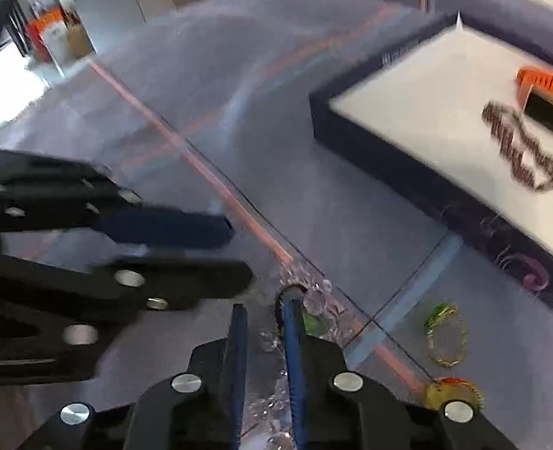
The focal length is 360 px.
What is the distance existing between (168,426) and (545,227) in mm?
186

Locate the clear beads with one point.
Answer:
(277,343)

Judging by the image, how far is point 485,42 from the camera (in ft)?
0.76

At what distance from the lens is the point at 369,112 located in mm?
213

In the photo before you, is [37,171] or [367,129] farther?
[367,129]

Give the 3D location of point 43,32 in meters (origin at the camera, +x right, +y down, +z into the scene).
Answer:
(-1.897, -1.594, 2.204)

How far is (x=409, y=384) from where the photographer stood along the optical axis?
0.12 metres

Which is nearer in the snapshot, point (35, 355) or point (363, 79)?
point (35, 355)

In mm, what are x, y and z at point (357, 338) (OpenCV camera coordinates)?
(34, 46, 140)

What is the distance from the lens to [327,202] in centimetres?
18.2

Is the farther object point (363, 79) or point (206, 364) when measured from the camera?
point (363, 79)

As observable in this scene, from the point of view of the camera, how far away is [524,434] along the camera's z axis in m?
0.10

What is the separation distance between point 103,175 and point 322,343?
11.9 cm

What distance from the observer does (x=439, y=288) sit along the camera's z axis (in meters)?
0.15

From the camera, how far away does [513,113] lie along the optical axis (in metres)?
0.19

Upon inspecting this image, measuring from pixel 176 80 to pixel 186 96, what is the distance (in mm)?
31

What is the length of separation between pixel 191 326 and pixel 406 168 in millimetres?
121

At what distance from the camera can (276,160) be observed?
20.4 centimetres
